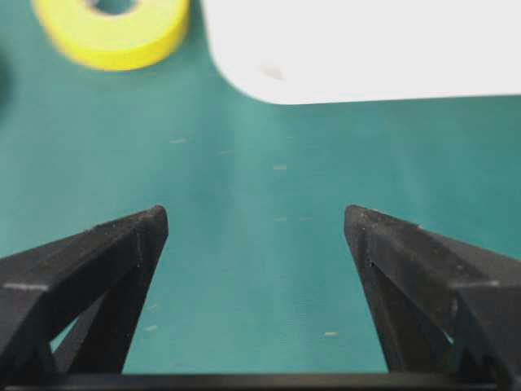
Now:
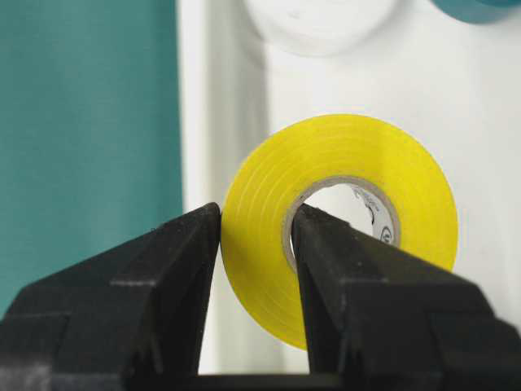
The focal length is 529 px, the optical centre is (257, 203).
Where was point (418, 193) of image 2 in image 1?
out of view
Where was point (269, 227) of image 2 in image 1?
out of view
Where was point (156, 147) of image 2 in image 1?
out of view
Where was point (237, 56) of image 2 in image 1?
out of view
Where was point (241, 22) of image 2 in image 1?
out of view
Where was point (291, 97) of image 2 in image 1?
out of view
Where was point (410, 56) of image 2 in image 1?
out of view
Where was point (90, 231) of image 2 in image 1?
out of view
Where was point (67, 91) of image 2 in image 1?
out of view
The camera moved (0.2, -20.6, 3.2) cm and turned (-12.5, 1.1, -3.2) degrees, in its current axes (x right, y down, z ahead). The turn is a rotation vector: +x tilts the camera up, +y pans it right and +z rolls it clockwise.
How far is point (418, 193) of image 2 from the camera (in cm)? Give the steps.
Match in image 1: out of view, so can't triangulate
Estimated depth ≈ 15.7 cm
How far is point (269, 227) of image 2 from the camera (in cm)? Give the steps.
Match in image 1: out of view, so can't triangulate
Estimated depth ≈ 15.7 cm
